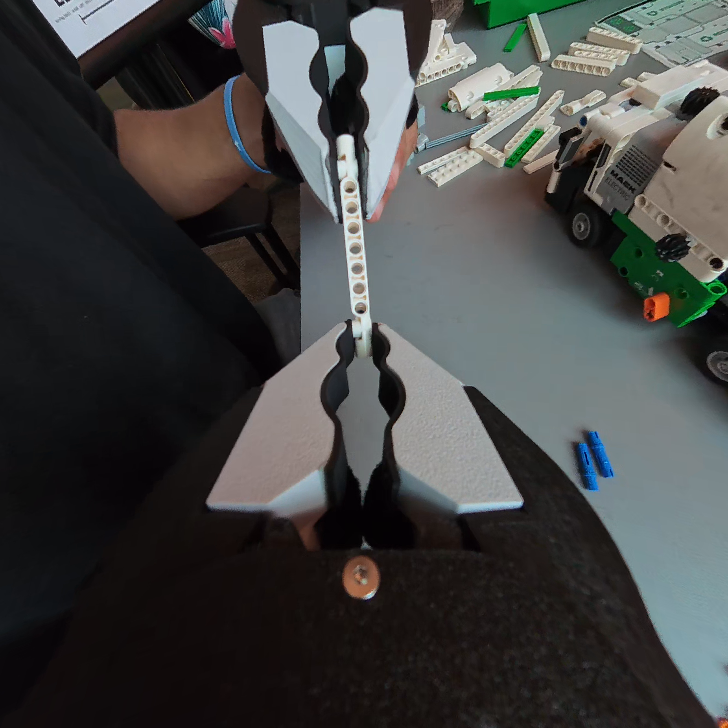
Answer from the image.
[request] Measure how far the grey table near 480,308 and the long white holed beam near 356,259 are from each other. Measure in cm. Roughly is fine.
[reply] Approximately 13 cm
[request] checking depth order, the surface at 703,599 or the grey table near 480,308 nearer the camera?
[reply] The surface at 703,599
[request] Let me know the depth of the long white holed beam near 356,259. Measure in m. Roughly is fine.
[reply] Approximately 0.12 m
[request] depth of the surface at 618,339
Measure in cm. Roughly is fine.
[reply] Approximately 19 cm
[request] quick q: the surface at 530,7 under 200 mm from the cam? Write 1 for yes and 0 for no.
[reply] 0
